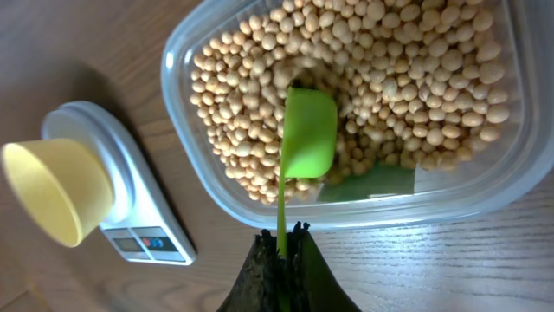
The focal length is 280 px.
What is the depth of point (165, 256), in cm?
34.5
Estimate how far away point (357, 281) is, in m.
0.237
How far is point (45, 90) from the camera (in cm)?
36.4
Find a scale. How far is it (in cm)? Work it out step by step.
Position in the image: (141, 229)
Endpoints: (66, 104), (167, 264)
Span in pixels = √((167 - 66)² + (264 - 104)²) = 189 px
Real span ≈ 21.9 cm
Distance = focal length · real span / span in pixels = 280 · 21.9 / 189 = 32.4 cm
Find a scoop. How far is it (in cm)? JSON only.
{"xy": [310, 107], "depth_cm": 12.7}
